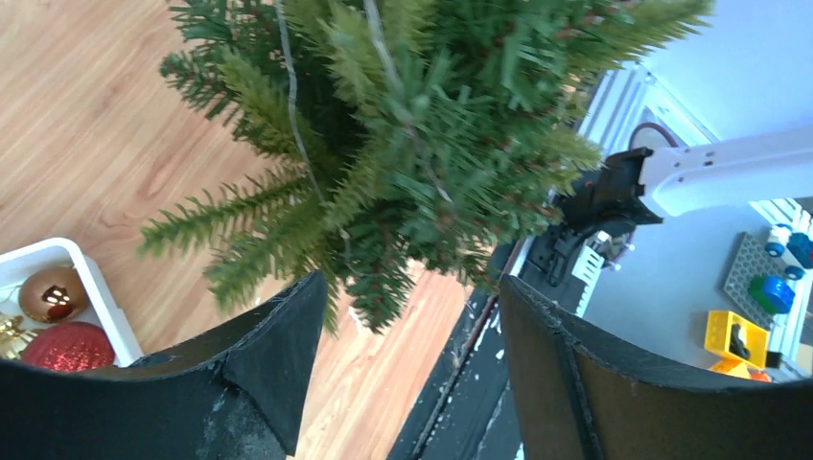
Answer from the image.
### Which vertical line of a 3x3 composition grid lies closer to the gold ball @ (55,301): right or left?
Left

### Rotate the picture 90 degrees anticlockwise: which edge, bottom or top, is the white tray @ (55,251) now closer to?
Bottom

